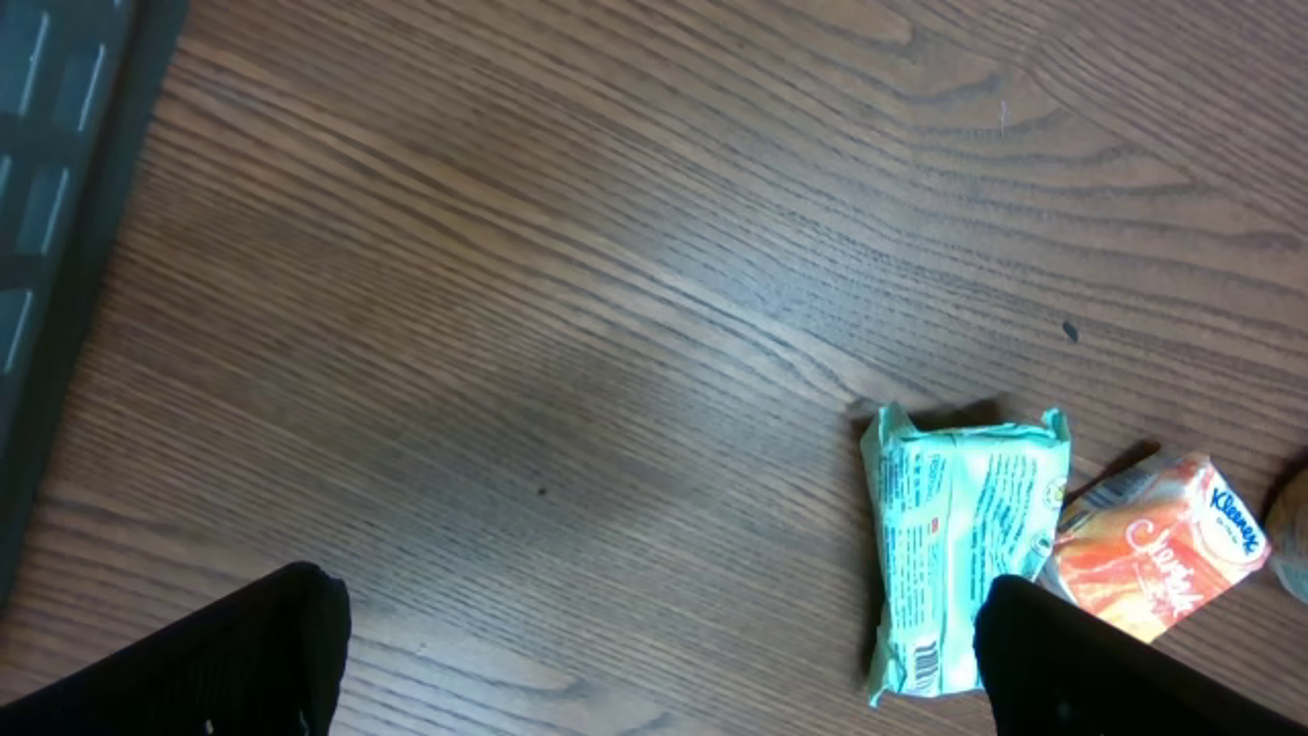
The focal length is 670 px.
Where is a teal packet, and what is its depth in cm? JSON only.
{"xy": [965, 483], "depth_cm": 23.9}
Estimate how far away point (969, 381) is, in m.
0.266
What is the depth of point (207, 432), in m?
0.242
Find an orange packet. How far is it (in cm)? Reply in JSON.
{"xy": [1159, 542], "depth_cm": 24.9}
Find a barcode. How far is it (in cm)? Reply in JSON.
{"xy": [928, 653], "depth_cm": 25.1}
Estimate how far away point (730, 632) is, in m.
0.269
